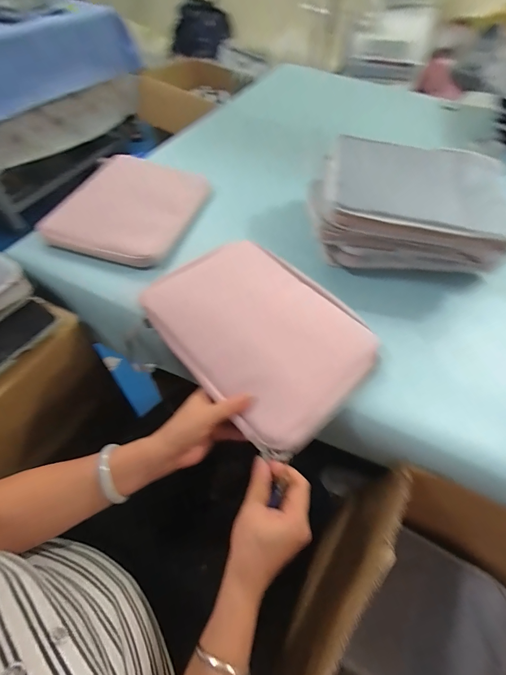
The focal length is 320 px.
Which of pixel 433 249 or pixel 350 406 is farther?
pixel 433 249

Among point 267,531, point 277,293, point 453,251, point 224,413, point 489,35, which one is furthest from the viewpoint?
point 489,35

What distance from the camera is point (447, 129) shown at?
104.5cm

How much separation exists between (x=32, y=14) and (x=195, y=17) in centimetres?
110.5

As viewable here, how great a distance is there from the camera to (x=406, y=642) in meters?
0.497

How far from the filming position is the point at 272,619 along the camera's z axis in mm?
503

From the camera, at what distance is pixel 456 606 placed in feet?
1.684

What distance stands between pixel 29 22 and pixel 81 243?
121.9 centimetres

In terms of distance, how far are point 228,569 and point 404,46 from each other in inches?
87.11

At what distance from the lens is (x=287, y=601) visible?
0.520 metres

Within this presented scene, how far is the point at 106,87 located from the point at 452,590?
6.979 feet

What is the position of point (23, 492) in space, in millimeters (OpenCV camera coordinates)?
(-244, 164, 338)

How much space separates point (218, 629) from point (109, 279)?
0.464m

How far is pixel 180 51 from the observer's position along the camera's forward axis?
2.003 meters

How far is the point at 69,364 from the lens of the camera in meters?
0.504

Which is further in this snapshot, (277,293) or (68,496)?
(277,293)

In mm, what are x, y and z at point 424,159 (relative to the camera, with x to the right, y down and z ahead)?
(298, -309, 556)

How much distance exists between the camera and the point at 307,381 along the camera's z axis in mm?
390

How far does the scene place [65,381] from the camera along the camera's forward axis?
507 millimetres

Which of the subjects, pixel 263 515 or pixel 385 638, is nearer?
pixel 263 515

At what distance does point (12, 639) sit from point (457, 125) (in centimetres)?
144.5

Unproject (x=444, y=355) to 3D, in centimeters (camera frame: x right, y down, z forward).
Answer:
(28.9, 2.8, 48.2)

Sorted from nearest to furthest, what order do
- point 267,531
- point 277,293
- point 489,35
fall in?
point 267,531 < point 277,293 < point 489,35
